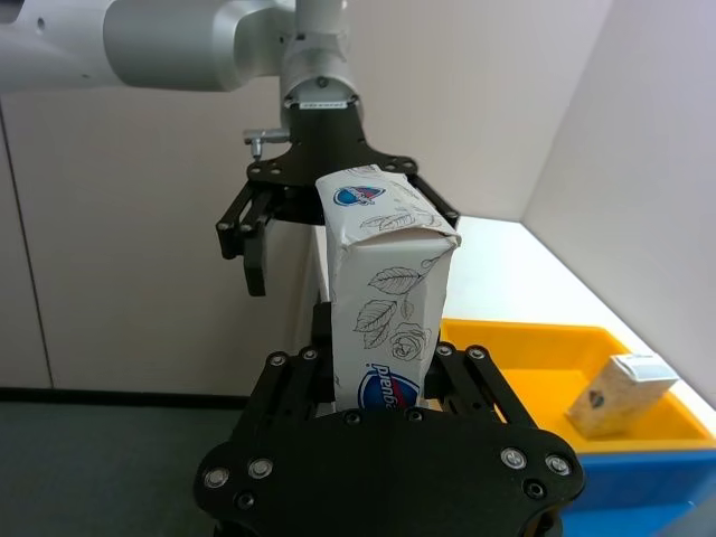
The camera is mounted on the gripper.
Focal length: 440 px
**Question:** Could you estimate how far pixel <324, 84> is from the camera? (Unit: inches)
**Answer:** Approximately 11.2 inches.

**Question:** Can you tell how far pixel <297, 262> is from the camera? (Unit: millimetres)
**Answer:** Approximately 976 millimetres.

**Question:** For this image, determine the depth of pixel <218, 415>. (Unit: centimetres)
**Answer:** Approximately 117.9 centimetres.

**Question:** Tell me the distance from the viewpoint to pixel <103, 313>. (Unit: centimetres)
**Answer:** Approximately 99.6 centimetres.

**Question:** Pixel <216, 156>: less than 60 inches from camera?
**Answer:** Yes.

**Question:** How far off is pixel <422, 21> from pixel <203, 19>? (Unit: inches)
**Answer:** Approximately 21.6 inches.

